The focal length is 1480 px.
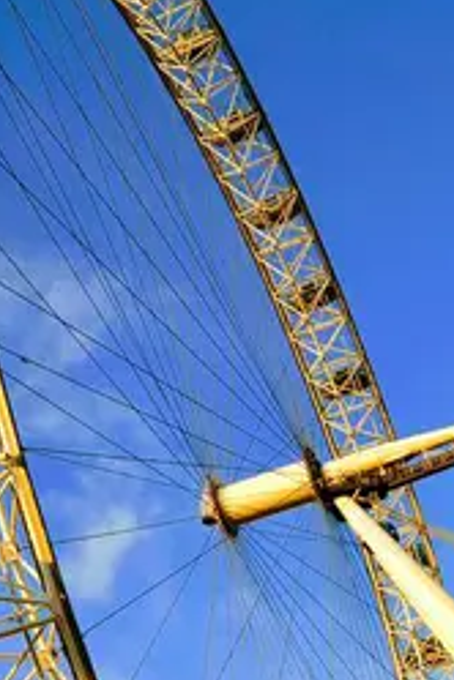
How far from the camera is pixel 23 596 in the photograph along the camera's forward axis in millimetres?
32251

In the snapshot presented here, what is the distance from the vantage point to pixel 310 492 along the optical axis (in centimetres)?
3324

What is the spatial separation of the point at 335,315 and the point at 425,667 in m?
15.2

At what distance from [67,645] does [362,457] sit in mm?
7762

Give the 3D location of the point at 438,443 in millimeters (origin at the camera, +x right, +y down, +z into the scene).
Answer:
(4613, 2277, 32281)

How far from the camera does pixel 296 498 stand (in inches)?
1324

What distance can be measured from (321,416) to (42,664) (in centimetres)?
2628

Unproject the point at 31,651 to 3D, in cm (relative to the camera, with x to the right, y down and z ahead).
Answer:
(-437, 697, 3250)

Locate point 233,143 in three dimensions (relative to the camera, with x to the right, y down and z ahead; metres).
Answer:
(0.23, -7.25, 55.45)

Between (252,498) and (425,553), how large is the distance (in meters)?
27.2

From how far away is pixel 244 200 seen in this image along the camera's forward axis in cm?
5603

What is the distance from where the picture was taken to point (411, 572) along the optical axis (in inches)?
983

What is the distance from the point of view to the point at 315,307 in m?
57.6

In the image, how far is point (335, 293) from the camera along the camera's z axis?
2265 inches

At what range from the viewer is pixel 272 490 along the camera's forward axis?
33.9 metres

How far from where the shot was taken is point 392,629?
6009 cm
